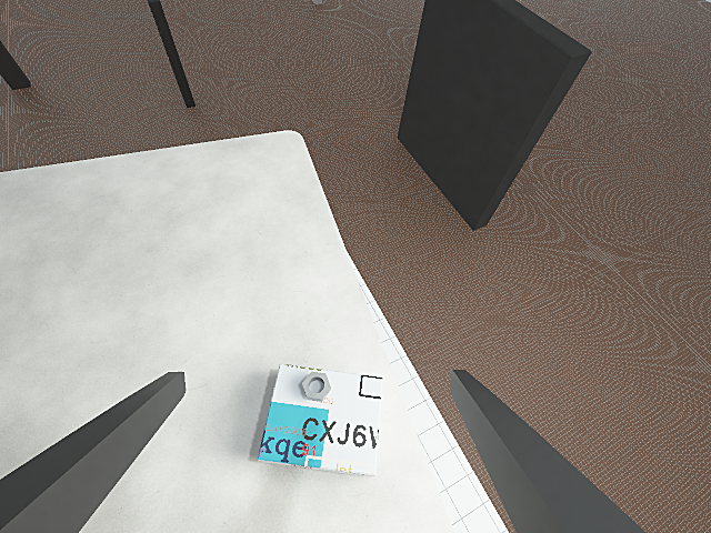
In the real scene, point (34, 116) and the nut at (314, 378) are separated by 215cm, point to point.
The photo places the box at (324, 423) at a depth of 22cm.
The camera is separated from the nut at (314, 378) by 23cm.
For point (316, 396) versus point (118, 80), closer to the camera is point (316, 396).
